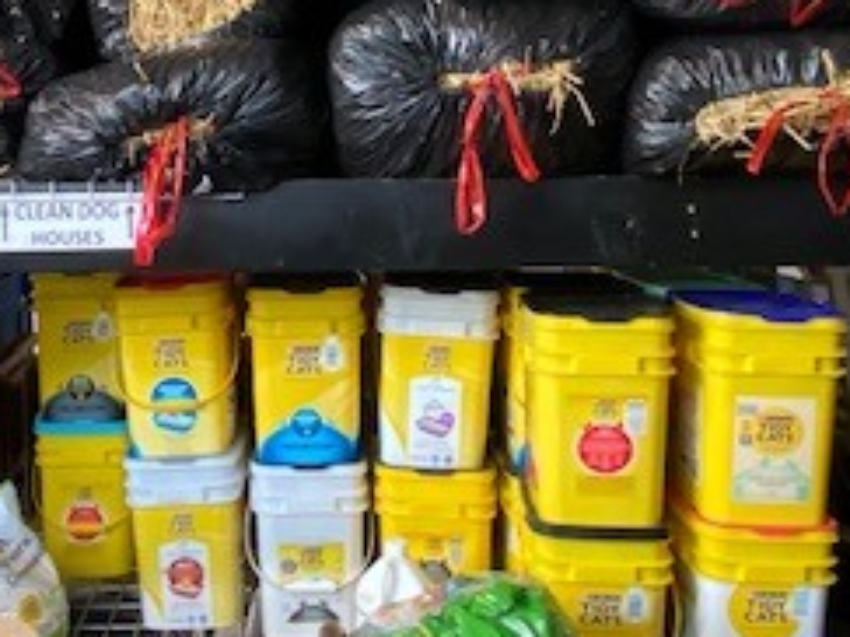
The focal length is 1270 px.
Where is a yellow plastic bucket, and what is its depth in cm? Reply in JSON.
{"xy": [753, 407], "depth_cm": 189.8}
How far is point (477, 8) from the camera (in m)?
1.75
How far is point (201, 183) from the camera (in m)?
1.83
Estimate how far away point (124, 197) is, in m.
1.82
